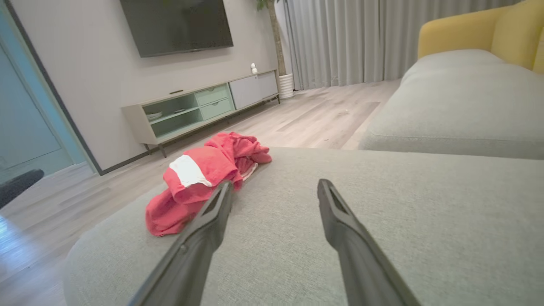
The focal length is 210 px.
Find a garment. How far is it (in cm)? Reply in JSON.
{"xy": [216, 162], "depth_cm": 33.5}
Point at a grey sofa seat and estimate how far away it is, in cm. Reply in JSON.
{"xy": [463, 109], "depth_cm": 53.8}
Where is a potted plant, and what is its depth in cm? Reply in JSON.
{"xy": [286, 77], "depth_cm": 329.3}
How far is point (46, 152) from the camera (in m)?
2.166
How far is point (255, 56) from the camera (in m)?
3.193
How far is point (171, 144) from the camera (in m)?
2.318
